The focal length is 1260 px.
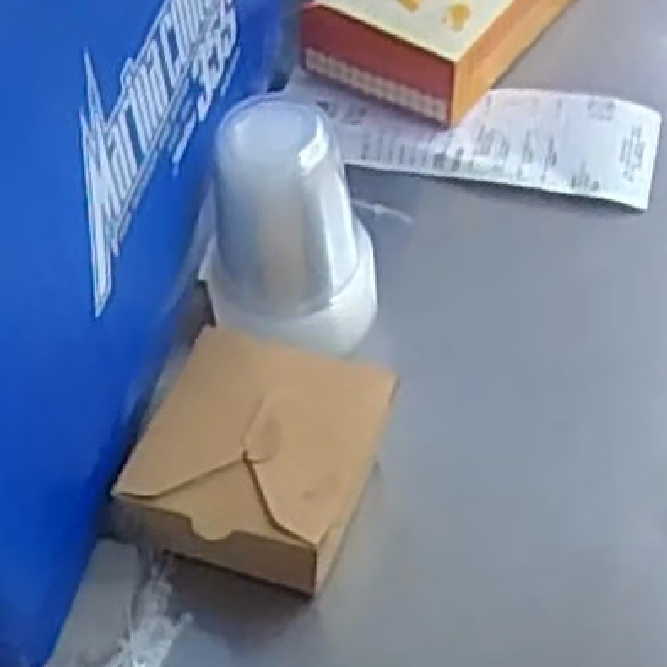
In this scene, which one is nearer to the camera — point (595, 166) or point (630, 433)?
point (630, 433)

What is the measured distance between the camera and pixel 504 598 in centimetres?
63.5

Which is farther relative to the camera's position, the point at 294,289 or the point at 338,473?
the point at 294,289

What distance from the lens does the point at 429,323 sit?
72.9cm

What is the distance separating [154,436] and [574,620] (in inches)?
9.05

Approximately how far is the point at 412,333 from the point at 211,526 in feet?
0.687

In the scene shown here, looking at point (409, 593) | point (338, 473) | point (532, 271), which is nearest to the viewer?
point (338, 473)

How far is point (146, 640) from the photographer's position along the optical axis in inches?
23.32

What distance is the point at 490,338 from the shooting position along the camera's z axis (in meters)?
0.722

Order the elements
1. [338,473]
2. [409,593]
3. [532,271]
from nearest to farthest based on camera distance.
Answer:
1. [338,473]
2. [409,593]
3. [532,271]

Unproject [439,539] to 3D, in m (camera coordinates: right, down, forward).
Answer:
(0.055, 0.107, 0.652)

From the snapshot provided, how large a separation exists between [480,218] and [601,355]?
0.113 meters

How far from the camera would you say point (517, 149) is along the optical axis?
77.0 centimetres

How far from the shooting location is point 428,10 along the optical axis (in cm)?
76.4

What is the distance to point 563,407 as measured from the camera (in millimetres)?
692

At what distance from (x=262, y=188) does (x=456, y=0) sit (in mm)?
204

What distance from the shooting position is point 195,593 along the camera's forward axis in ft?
2.054

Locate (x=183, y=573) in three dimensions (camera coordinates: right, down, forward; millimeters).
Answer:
(-75, 120, 629)

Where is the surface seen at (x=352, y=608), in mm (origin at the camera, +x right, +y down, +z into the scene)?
(9, 139, 633)

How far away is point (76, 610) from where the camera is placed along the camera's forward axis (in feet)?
1.968

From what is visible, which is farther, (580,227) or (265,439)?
(580,227)

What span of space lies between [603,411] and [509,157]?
173mm

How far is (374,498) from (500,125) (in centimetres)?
25.5
